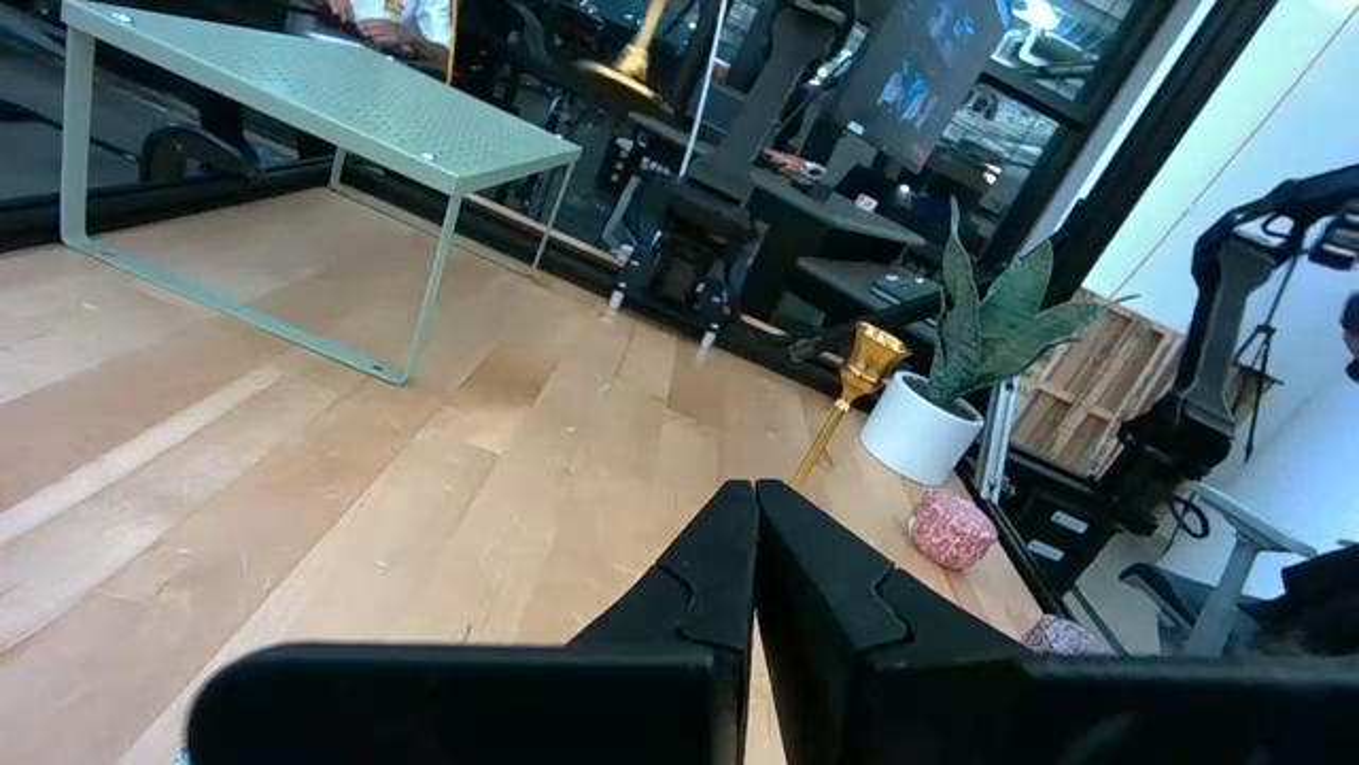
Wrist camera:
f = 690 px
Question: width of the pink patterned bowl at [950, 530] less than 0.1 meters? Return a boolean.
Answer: True

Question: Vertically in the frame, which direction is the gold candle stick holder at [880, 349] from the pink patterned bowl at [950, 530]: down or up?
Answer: Up

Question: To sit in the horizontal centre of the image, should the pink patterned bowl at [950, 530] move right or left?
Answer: Left

